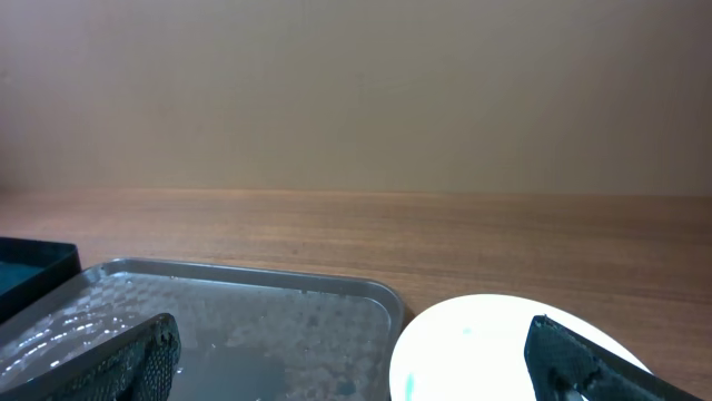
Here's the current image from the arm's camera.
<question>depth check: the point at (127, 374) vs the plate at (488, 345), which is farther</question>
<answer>The plate at (488, 345) sits farther back.</answer>
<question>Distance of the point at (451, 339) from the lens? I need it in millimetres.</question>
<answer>It's about 311 mm away.</answer>
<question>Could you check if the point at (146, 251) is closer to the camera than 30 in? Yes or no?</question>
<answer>Yes.</answer>
